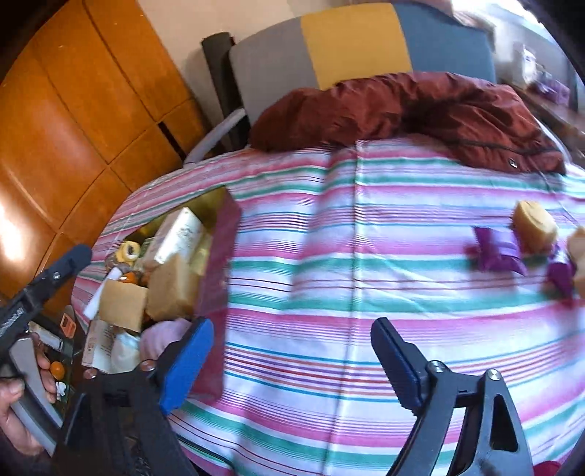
The segment joining the striped cover @ (329, 256) and the point at (302, 105) has a length of 24.1cm.
Of the point at (430, 377) and the striped cover @ (329, 256), the camera is closer to the point at (430, 377).
As far as I can tell, the point at (227, 170) is 43.8cm from the camera.
The range from the camera to the point at (302, 105) is 28.9cm.
Comparing the point at (193, 331) with the point at (232, 409), the nearer to the camera is the point at (193, 331).
